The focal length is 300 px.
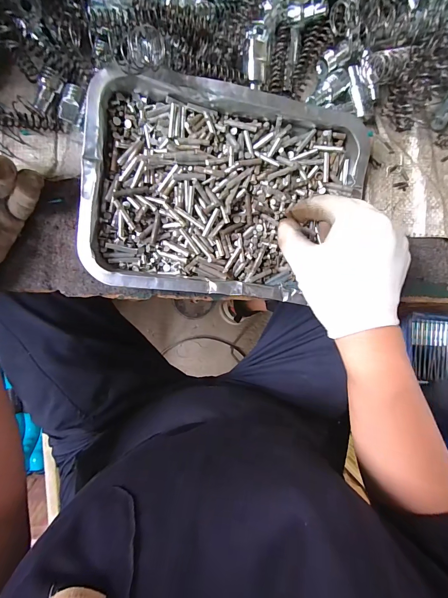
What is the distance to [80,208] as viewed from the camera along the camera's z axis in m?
0.253

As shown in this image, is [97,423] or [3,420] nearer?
[3,420]

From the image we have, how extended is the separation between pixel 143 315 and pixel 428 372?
72.5 centimetres

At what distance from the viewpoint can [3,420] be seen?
273 millimetres

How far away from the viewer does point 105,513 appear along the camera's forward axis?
20.7 cm

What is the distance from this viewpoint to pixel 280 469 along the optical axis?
240 mm

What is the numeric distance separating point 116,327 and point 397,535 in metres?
0.379

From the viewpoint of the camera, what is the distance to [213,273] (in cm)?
28.3

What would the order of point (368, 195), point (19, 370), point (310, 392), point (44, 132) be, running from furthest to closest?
point (310, 392)
point (19, 370)
point (368, 195)
point (44, 132)

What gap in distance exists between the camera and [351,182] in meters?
0.294

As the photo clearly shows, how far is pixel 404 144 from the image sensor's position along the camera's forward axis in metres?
0.321

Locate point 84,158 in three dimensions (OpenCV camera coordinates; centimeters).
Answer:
(-11.6, -11.7, 24.8)

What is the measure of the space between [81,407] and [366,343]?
36.2 centimetres

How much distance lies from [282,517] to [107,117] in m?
0.339

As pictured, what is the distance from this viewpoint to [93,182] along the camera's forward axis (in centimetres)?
25.3

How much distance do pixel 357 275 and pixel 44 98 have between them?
0.302 m

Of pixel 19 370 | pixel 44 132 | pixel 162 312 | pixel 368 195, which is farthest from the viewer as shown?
pixel 162 312

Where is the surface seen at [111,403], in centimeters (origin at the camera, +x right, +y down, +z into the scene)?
(-15.5, 14.4, 41.2)

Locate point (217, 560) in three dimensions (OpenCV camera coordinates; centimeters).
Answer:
(-0.4, 16.1, 18.4)

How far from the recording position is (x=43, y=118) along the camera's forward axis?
0.869 feet

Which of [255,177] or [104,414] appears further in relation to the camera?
[104,414]

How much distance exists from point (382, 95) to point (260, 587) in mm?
424

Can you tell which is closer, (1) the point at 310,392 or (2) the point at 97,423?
(2) the point at 97,423
